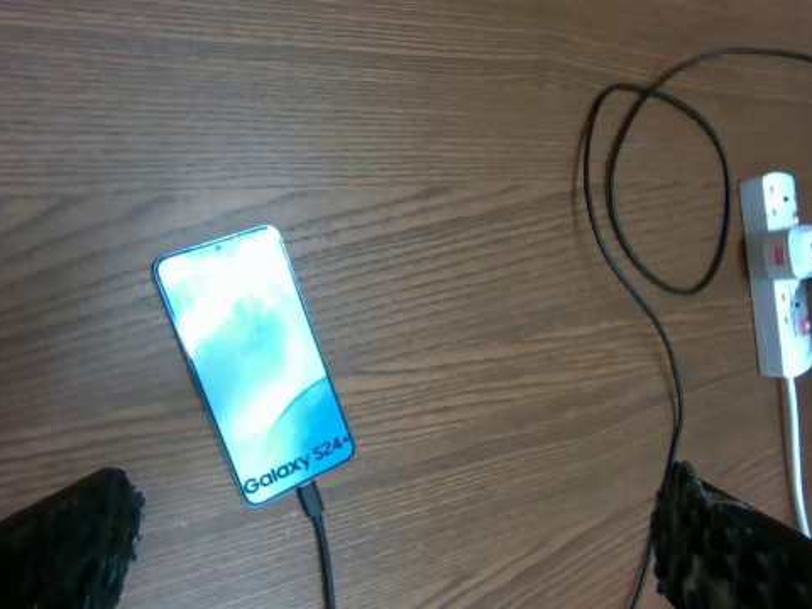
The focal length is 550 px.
With only rightward moves allowed in the camera's view, which of the phone or the power strip should be moved to close the gap between them? Return JSON.
=> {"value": "the phone"}
If you ran a tape measure from the lens to each object, which of the power strip or the phone would give the larger reading? Return JSON.
=> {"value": "the power strip"}
Would light from a torch held at the phone have to travel right or left across the picture to reach the power strip? Return JSON.
=> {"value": "right"}
